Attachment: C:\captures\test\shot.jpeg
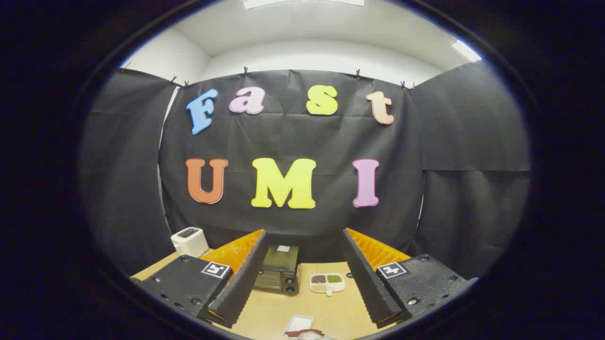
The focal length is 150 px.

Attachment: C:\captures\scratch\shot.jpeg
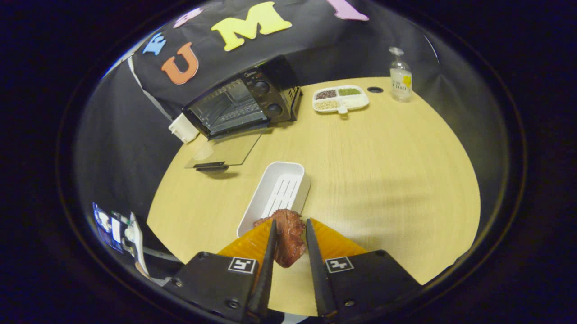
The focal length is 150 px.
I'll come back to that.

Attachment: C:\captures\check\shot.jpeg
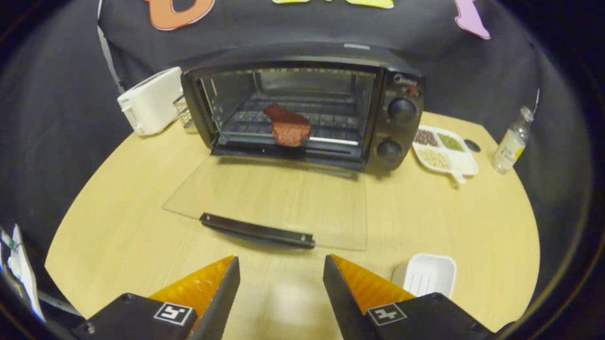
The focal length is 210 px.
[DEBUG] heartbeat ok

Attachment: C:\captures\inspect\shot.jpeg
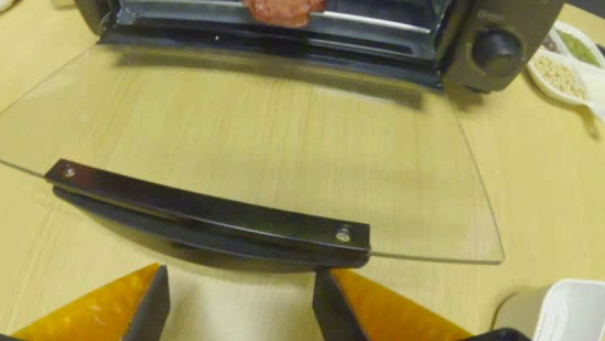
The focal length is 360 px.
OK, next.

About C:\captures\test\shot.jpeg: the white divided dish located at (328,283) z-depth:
51 cm
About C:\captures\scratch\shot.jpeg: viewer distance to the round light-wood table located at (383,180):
20 cm
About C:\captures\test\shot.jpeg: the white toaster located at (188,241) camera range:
51 cm
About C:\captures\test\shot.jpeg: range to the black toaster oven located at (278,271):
40 cm
